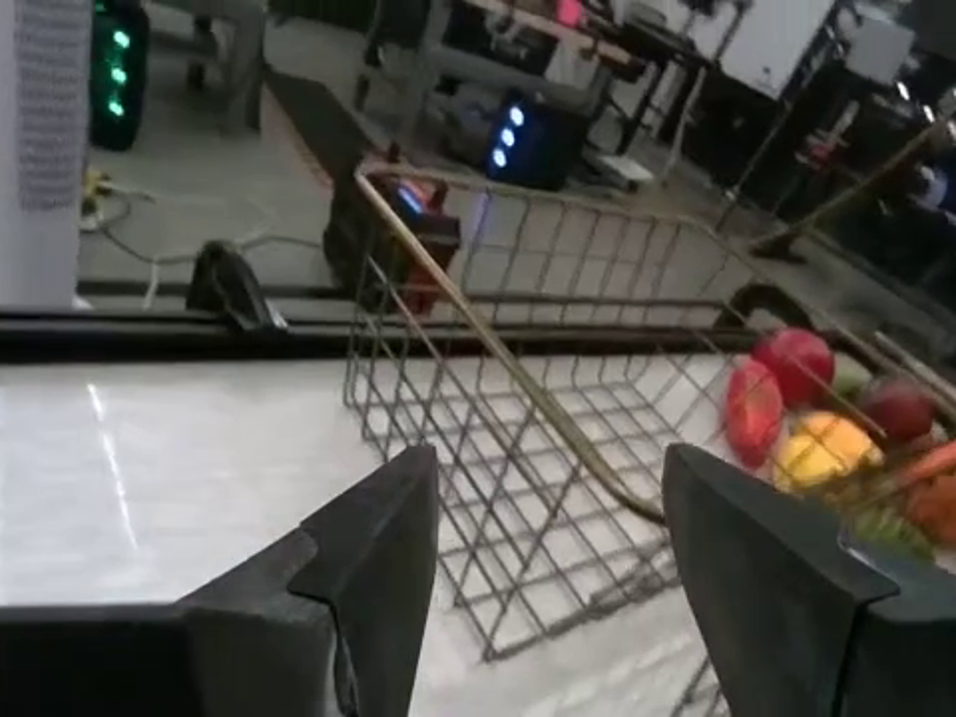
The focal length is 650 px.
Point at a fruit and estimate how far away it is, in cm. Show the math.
Position in the image: (793, 351)
Edges: (775, 331), (821, 396)
Size in the image = sqrt((821 - 775)**2 + (396 - 331)**2) = 80 px
Actual size ~ 6.9 cm
Distance from the camera = focal length * actual size / size in the image = 650 * 6.9 / 80 = 56.1 cm
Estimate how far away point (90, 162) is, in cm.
216.1
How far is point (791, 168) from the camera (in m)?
4.743
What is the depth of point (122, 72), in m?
2.172
